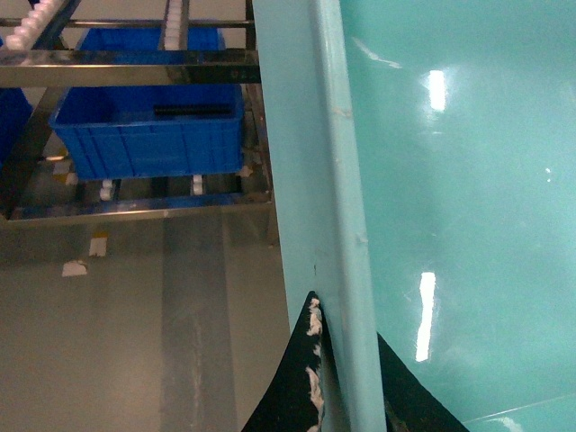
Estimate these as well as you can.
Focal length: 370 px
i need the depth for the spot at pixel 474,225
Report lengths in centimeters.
I'd say 17 centimeters.

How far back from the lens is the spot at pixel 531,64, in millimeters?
It's about 189 millimeters away.

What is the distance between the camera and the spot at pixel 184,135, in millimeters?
Roughly 837 millimeters from the viewpoint.

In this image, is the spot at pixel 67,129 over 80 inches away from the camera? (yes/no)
No

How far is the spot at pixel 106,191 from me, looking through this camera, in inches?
Its depth is about 40 inches.

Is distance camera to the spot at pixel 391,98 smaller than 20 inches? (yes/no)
Yes

